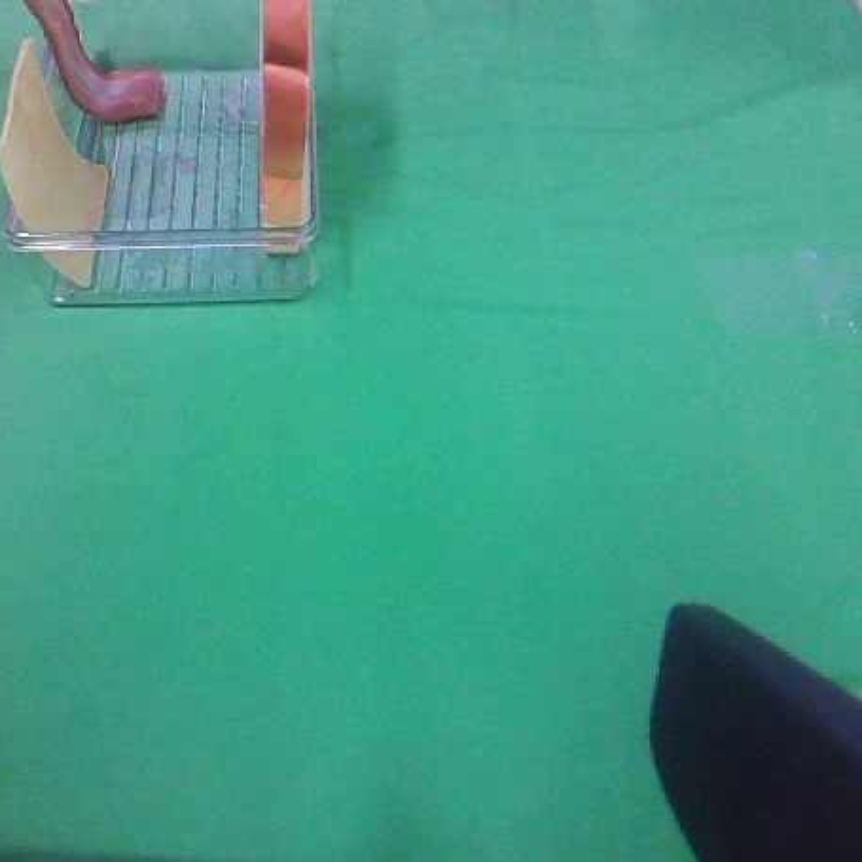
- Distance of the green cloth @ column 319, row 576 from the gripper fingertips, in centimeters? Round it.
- Around 23 centimeters, I'd say.
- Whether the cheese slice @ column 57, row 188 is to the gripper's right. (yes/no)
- No.
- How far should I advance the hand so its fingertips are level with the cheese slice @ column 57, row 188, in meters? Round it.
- Still 0.34 meters.
